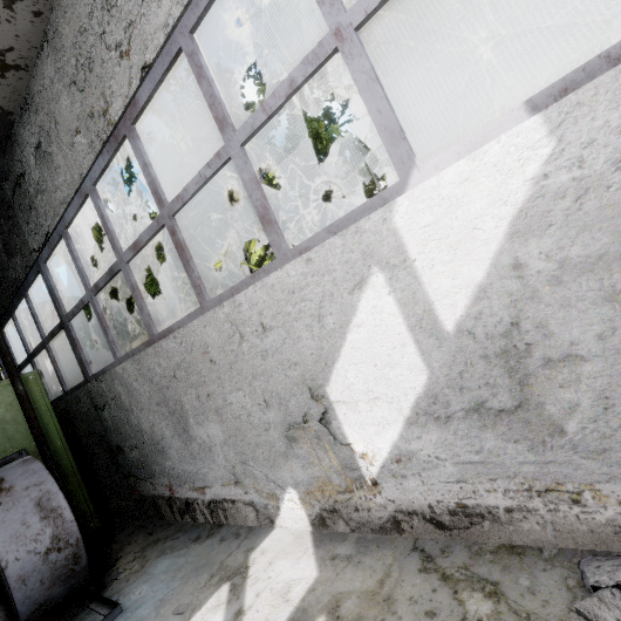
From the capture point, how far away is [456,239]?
252 centimetres

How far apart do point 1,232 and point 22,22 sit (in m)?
4.43

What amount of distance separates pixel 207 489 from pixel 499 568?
366cm

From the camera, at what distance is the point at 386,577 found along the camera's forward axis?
9.82ft

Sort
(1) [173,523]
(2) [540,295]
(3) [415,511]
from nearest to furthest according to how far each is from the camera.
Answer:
(2) [540,295]
(3) [415,511]
(1) [173,523]

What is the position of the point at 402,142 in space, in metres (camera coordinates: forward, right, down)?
(2.59, 0.62, -1.15)

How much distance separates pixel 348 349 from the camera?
10.5ft

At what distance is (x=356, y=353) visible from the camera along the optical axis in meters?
3.17

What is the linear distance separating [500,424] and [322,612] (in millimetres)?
1955

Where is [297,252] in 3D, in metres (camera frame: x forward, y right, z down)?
(3.31, -0.13, -0.51)

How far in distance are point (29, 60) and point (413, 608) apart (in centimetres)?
752

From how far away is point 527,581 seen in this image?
8.17 ft

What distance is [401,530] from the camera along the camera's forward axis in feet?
11.0

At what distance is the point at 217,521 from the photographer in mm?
5125

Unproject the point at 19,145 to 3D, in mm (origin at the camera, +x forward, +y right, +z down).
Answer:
(5872, -4828, -2720)

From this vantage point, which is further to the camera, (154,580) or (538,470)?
(154,580)

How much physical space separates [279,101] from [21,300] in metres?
7.85

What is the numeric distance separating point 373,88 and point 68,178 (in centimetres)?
474

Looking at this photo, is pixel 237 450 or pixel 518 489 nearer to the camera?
pixel 518 489

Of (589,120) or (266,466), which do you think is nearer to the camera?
(589,120)

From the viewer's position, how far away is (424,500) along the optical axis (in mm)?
3153

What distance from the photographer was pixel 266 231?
11.3 feet

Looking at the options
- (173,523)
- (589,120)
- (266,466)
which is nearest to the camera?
(589,120)
